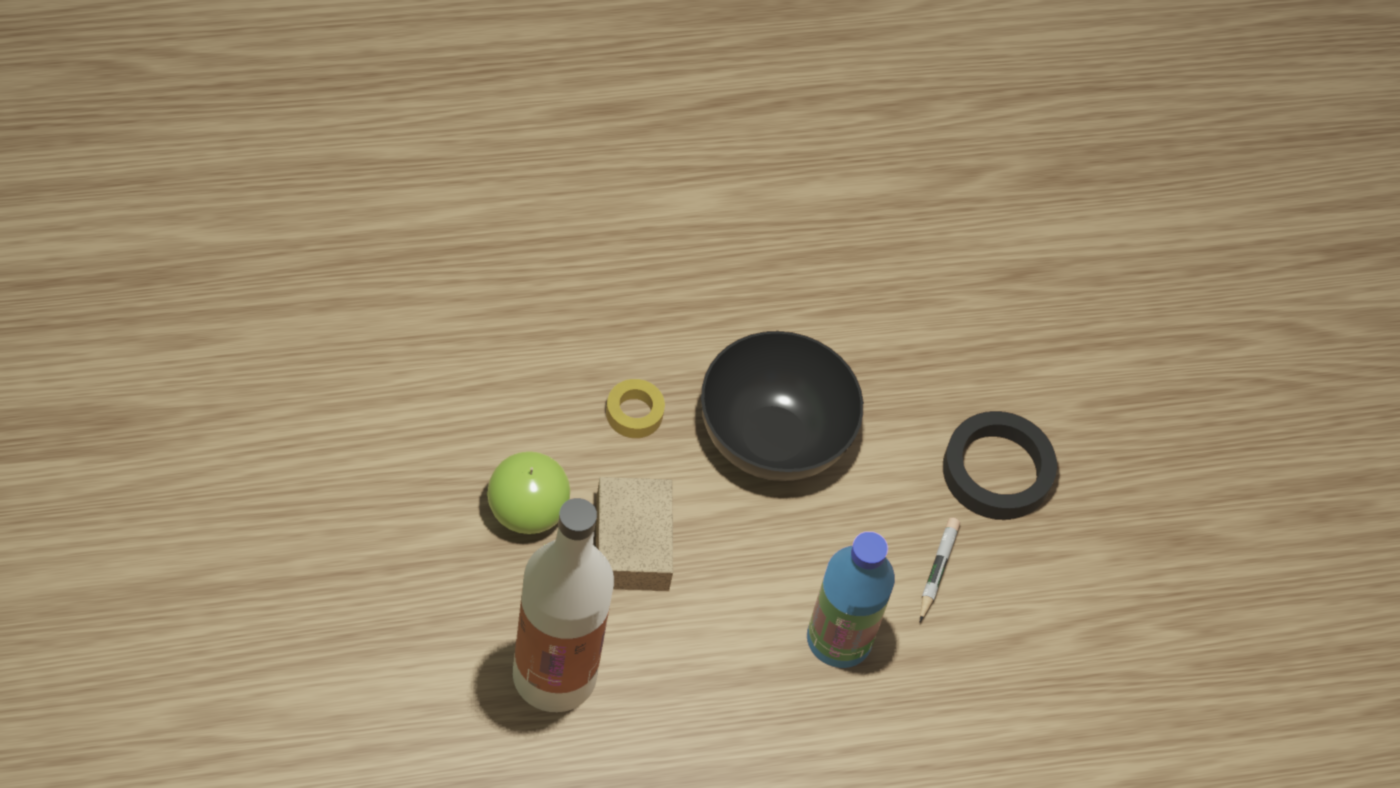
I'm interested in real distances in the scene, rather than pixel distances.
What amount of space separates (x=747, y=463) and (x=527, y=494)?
0.21m

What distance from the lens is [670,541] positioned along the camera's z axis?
254.0cm

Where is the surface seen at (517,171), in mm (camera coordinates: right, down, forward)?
(-182, -222, 2780)

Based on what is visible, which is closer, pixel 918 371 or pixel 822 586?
pixel 822 586

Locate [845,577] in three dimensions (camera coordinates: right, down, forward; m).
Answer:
(0.126, 0.159, 2.421)

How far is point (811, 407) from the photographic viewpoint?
104.85 inches

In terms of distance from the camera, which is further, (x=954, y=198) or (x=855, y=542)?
(x=954, y=198)

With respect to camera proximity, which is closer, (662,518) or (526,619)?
(526,619)

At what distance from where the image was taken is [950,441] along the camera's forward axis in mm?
2644

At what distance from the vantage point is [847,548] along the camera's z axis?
2.44 m

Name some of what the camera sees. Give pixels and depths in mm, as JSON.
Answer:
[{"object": "bowl", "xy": [781, 405], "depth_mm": 2667}]

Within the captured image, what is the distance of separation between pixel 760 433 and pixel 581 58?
0.47 metres

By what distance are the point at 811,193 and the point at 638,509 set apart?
17.00 inches

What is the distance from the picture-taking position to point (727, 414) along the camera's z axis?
2.65 meters

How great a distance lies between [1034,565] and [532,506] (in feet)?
1.57

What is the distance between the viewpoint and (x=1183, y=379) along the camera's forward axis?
273.7 centimetres

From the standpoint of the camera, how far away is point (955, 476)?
103.32 inches

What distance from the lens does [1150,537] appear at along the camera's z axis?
2.64 m
